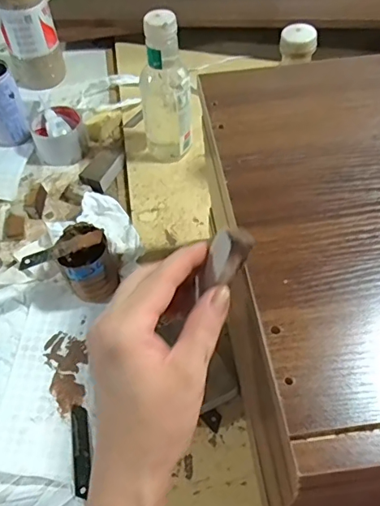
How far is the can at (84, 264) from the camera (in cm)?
58.2
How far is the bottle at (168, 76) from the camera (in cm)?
66.1
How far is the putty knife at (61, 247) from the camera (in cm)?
55.4
